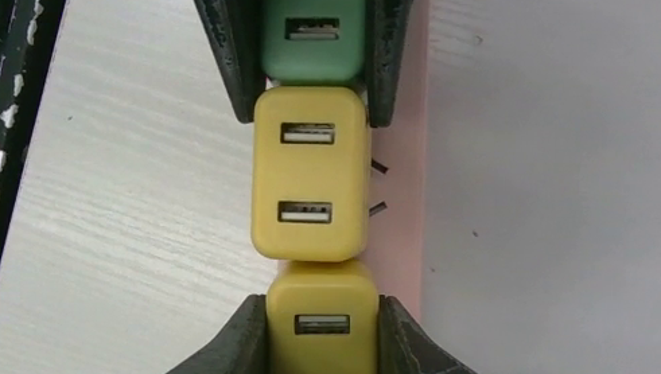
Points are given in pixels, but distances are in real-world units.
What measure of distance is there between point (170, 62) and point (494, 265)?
14.3 cm

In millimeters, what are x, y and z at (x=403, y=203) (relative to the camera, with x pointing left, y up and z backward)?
(-27, -7, -217)

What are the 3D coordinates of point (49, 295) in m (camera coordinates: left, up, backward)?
(0.111, -0.043, -0.225)

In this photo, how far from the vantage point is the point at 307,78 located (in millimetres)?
133

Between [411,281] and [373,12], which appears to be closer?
[373,12]

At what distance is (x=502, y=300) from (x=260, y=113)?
0.13 m

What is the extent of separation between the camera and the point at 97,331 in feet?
0.73

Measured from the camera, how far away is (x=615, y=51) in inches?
8.39

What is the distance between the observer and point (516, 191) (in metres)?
0.21

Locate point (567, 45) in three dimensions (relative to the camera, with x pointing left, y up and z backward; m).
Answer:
(-0.085, 0.051, -0.214)

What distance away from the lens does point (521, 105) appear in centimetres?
21.5

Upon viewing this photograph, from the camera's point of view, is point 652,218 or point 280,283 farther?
point 652,218

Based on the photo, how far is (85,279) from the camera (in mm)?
224

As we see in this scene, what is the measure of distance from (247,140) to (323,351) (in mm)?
111

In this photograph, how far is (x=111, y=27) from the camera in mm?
223

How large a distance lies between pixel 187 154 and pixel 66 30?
0.214ft

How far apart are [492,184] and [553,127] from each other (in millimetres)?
30

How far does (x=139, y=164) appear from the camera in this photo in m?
0.22

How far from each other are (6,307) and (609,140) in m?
0.24

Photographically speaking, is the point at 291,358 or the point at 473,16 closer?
the point at 291,358

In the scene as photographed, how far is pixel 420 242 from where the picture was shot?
217 millimetres
